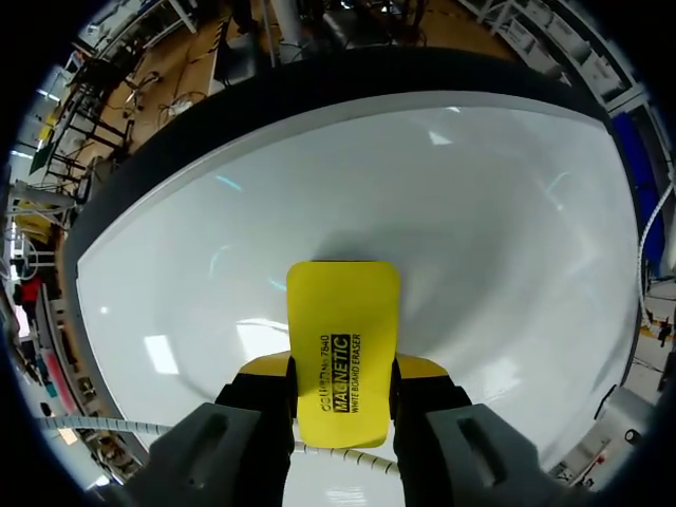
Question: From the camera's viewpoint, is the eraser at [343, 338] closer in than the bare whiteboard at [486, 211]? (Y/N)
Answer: Y.

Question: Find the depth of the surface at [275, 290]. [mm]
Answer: 124 mm.

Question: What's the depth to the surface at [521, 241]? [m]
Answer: 0.116 m.

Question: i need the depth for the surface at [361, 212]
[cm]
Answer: 12.2 cm.

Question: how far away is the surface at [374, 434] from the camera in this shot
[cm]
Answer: 8.6 cm.

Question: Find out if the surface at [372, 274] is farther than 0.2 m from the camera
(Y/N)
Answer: N.

